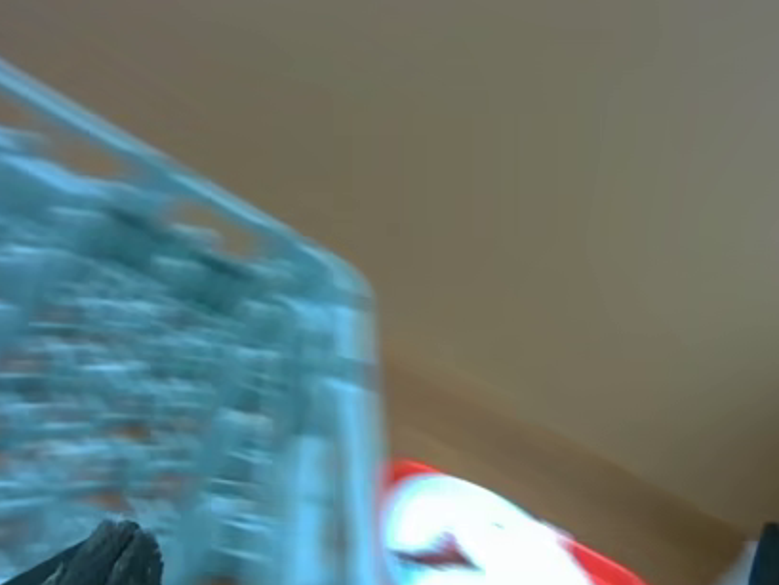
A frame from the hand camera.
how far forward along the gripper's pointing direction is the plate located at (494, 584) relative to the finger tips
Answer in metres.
0.247m
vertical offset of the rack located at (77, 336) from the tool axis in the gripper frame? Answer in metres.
down: 0.086m
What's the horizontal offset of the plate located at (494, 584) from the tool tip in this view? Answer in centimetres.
right: 2.8cm
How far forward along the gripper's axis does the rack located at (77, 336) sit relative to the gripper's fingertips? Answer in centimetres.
25.3cm
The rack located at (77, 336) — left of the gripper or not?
yes
